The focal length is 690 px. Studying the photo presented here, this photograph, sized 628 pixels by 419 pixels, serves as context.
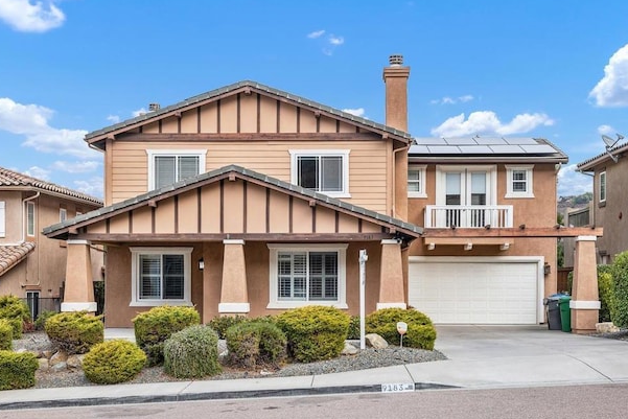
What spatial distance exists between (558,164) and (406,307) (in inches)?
361

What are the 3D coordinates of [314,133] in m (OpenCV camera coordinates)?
(0.00, -2.28, 20.52)

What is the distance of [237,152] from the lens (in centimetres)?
2055

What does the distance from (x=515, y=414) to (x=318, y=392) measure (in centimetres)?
363

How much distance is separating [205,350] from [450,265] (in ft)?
43.0

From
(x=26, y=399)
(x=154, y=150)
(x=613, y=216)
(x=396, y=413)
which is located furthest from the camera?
(x=613, y=216)

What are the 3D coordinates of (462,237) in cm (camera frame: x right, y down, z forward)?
(476, 90, 2198)

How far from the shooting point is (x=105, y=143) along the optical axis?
68.2ft

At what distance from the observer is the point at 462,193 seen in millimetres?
24232

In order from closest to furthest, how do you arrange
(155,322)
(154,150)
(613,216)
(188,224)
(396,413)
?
(396,413), (155,322), (188,224), (154,150), (613,216)

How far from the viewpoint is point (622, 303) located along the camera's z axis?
18.0 metres

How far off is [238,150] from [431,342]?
863 centimetres

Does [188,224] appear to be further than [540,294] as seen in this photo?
No

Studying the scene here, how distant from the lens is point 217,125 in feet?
67.6

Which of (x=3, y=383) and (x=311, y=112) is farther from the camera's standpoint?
(x=311, y=112)

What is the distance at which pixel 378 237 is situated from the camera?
56.4ft

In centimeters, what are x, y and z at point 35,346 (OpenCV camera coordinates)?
(-673, 330, 1660)

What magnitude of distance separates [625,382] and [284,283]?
10211 mm

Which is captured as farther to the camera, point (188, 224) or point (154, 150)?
point (154, 150)

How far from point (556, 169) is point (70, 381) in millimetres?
17725

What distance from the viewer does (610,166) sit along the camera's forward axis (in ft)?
91.4

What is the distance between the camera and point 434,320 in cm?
2412

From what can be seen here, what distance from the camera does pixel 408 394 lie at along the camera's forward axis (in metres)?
11.3
